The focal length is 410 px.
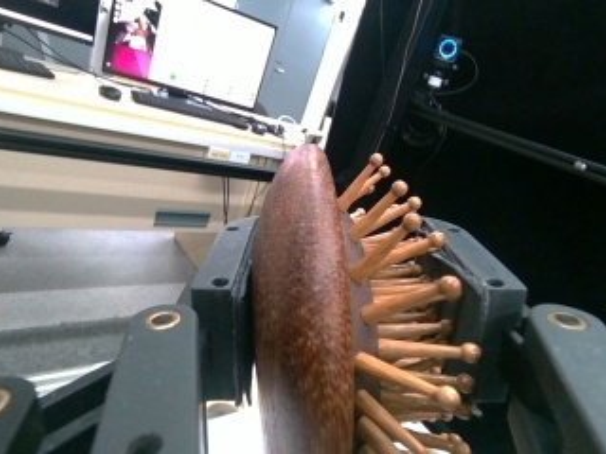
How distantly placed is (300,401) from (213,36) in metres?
1.75

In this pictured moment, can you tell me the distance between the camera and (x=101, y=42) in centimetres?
142.8

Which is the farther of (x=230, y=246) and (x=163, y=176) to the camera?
(x=163, y=176)

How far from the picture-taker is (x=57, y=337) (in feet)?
4.30

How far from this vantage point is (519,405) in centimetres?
7.6

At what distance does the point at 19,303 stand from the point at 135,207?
51.5 cm

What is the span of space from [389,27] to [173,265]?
4.452 feet

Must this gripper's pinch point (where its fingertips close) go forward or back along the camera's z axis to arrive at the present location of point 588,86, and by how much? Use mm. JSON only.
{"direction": "forward", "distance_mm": 940}

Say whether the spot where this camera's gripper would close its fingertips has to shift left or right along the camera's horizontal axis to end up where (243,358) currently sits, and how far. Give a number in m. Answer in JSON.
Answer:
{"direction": "left", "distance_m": 0.021}

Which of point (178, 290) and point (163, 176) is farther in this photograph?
point (178, 290)

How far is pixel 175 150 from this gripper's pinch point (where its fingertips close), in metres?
1.31

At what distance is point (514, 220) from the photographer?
121.3 centimetres

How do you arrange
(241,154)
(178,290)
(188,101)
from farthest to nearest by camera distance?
(178,290), (188,101), (241,154)

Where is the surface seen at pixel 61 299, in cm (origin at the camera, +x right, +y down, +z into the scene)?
(-87.8, 26.5, 147.4)

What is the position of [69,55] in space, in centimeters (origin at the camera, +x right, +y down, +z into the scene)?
(-89.1, -65.2, 154.2)

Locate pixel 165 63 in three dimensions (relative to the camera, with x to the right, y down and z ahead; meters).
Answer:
(-0.524, -0.624, 1.555)

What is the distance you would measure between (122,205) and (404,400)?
1.45 meters

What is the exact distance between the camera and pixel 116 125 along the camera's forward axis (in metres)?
1.20

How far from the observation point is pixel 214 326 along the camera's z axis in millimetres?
81

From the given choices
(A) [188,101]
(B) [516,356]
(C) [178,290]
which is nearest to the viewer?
(B) [516,356]

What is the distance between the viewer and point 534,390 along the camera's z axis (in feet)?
0.24

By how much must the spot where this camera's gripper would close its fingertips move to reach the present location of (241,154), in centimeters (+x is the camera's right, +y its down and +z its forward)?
(-23.0, -26.9, 136.2)

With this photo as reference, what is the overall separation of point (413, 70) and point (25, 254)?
1.63 m

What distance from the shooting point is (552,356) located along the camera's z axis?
6.5cm

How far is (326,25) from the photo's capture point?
4905mm

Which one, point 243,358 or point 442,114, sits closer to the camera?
point 243,358

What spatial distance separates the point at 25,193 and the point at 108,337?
1.753ft
